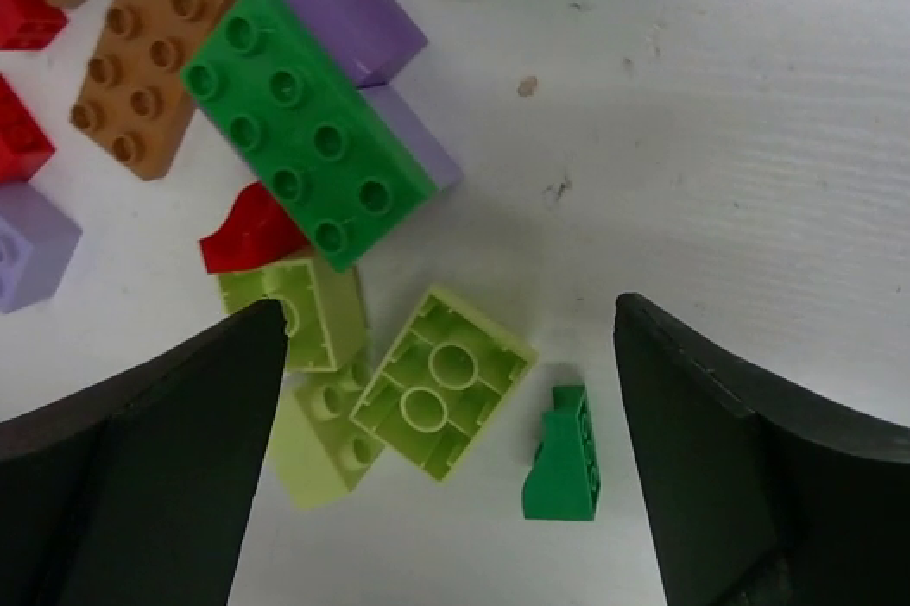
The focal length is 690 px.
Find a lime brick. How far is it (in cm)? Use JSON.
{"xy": [453, 365], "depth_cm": 17.6}
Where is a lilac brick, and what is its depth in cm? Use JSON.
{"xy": [7, 242], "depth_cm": 20.8}
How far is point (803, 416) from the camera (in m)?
0.080
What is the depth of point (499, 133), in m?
0.175
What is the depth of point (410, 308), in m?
0.195
